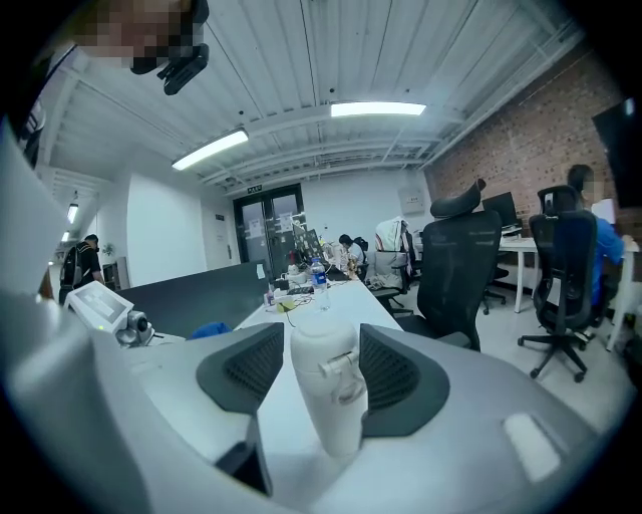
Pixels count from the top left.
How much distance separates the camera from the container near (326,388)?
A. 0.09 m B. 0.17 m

A. 0.09 m

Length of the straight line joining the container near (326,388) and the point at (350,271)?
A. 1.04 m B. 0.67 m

A. 1.04 m

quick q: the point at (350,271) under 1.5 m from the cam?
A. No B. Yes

B. Yes

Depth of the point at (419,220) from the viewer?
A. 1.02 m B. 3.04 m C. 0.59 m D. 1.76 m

B. 3.04 m

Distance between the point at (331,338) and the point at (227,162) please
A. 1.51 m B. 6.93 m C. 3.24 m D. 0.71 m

C. 3.24 m

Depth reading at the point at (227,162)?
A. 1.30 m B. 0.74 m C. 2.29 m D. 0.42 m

C. 2.29 m

